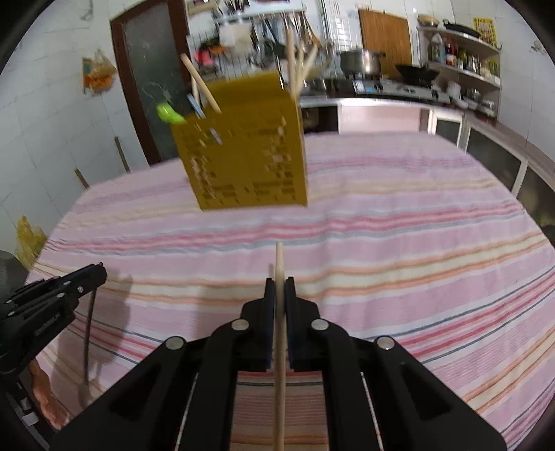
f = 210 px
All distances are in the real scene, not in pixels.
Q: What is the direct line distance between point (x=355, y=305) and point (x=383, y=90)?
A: Approx. 45.7 in.
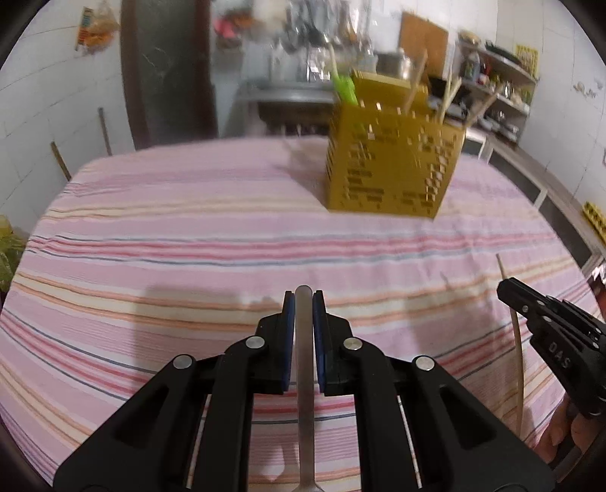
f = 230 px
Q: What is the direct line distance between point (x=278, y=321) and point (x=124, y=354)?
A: Approx. 6.1 in.
